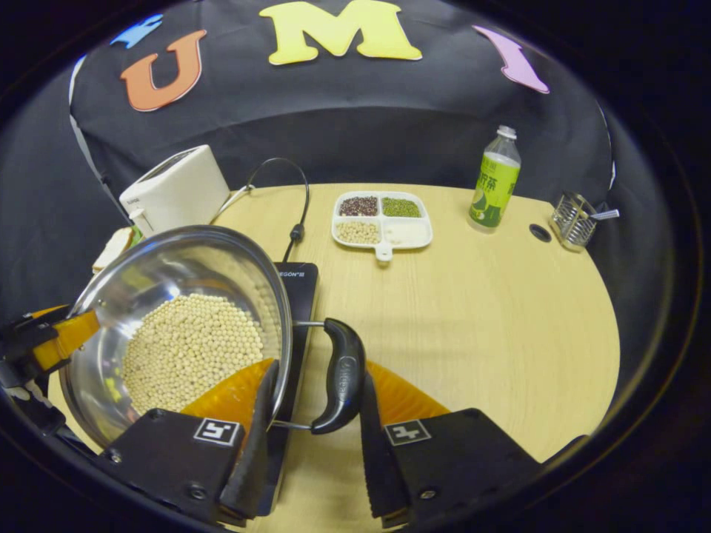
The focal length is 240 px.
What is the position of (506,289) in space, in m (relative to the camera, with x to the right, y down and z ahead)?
(0.226, 0.036, 0.300)

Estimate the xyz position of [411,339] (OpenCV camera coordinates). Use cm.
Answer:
(6.8, 9.5, 26.1)

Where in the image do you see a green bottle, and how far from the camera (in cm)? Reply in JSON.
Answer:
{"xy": [492, 181], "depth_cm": 30.6}

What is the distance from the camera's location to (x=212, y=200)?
16.43 inches

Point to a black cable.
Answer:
(298,234)

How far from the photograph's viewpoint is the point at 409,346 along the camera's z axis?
0.835ft

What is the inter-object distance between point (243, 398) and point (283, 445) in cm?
10.9

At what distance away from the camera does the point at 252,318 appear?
0.668ft

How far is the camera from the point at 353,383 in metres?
0.110

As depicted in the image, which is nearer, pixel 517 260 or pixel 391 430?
pixel 391 430

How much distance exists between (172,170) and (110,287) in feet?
0.816

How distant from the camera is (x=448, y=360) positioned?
0.783 feet

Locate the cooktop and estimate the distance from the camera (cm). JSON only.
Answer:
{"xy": [300, 284], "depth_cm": 24.7}

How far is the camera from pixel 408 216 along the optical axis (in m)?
0.392

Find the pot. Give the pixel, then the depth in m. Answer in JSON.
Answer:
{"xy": [169, 263], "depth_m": 0.204}

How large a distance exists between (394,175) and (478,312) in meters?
0.463

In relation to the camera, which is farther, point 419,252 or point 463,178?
point 463,178

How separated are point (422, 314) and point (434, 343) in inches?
1.76

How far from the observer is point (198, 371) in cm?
16.5

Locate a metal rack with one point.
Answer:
[574,218]

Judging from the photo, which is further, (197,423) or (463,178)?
(463,178)

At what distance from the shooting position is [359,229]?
0.372 meters
